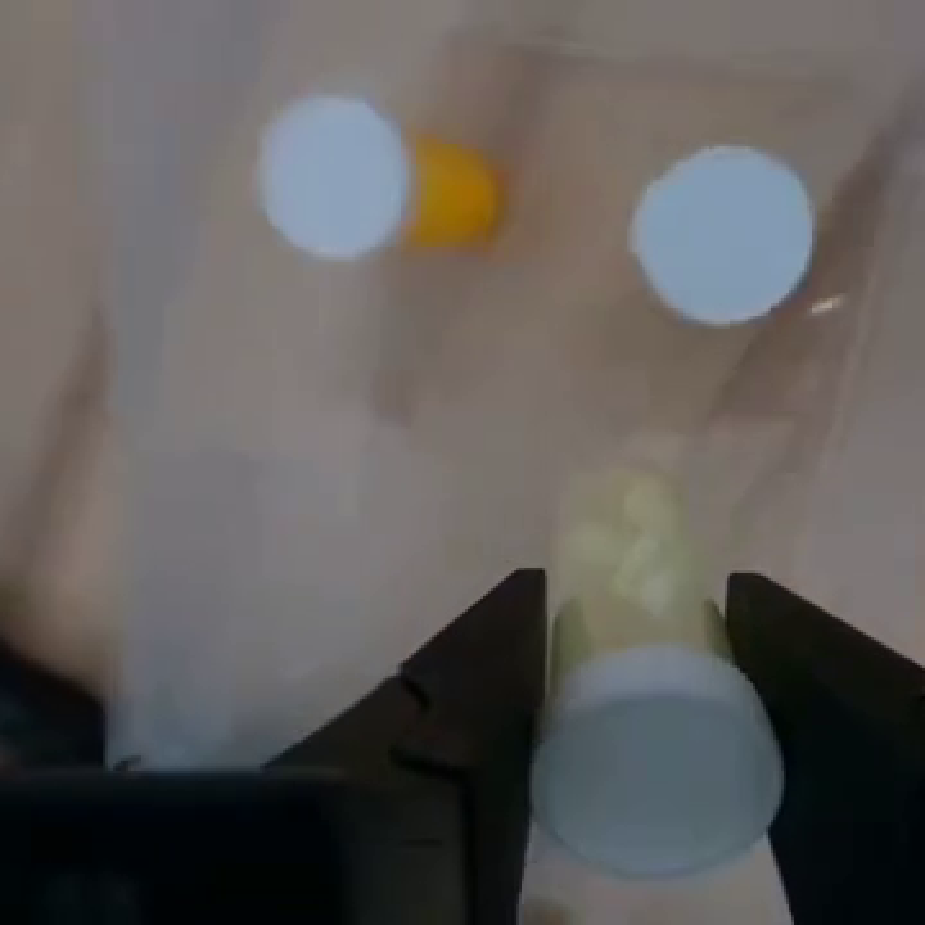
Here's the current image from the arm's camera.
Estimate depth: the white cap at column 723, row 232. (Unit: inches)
5.1 in
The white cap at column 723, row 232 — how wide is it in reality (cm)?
2.7 cm
